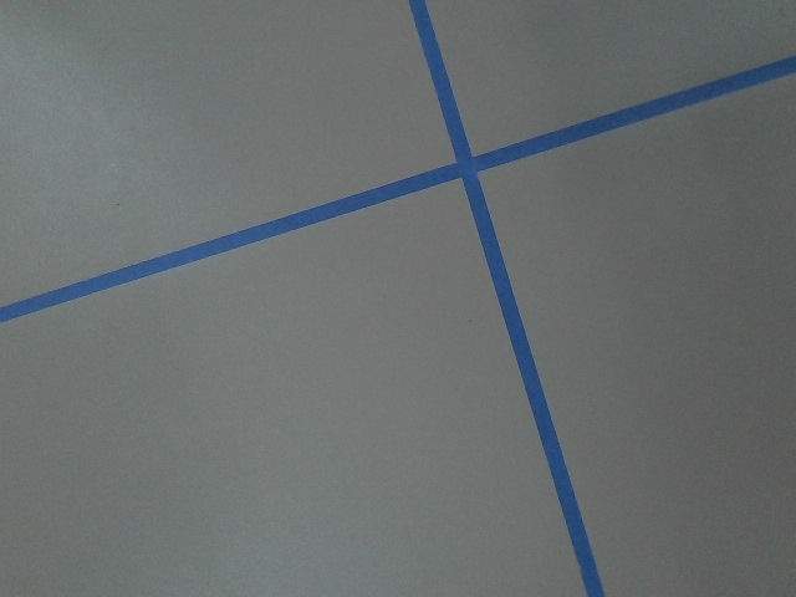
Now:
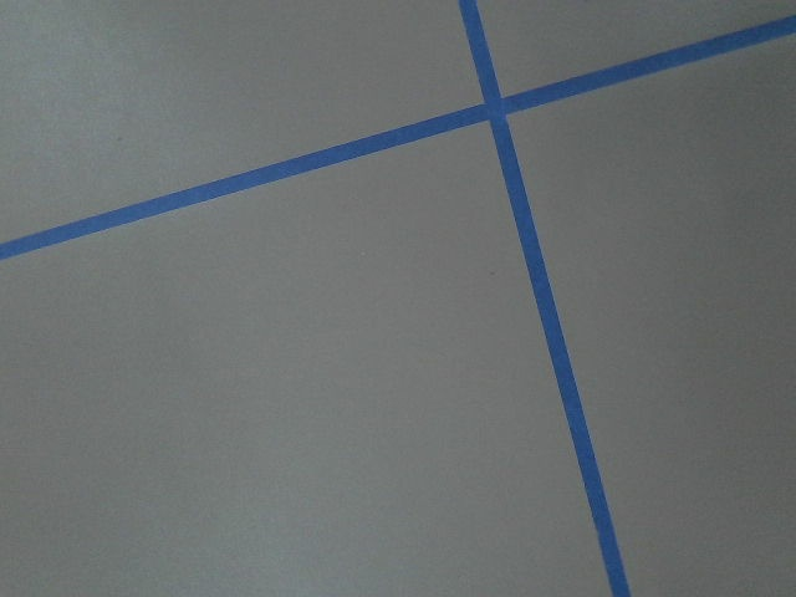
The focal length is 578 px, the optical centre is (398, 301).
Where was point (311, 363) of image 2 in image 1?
[302, 410]
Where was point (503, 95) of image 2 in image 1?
[474, 154]
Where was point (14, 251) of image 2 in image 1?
[21, 312]
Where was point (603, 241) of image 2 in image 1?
[573, 288]
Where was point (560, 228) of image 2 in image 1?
[532, 276]
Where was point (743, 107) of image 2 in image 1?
[698, 158]
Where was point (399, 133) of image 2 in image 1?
[379, 192]
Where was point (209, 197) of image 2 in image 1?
[203, 256]
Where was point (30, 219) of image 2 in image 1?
[36, 281]
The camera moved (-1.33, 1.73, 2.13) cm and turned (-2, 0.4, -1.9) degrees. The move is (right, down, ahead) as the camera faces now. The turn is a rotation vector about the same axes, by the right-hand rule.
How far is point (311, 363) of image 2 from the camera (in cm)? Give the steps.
In image 1: (302, 410)
Lens distortion: small
Without the rotation = (302, 410) rotated by (2, -0.4, 1.9) degrees = (295, 386)
Parallax in y = 386 − 363 = 23 px
Pixels from centre = 386 − 301 = 85 px
Depth = (focal length × move down − pixels from centre × move ahead) ÷ parallax = (578 × 1.73 − 85 × 2.13) ÷ 23 = (999.94 − 181.05) ÷ 23 = 818.89 ÷ 23 = 35.6 cm
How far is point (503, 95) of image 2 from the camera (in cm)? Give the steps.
In image 1: (474, 154)
Lens distortion: small
Without the rotation = (474, 154) rotated by (2, -0.4, 1.9) degrees = (476, 135)
Parallax in y = 135 − 95 = 40 px
Pixels from centre = 135 − 301 = -166 px
Depth = (focal length × move down − pixels from centre × move ahead) ÷ parallax = (578 × 1.73 − (-166) × 2.13) ÷ 40 = (999.94 − (-353.58)) ÷ 40 = 1353.52 ÷ 40 = 33.8 cm
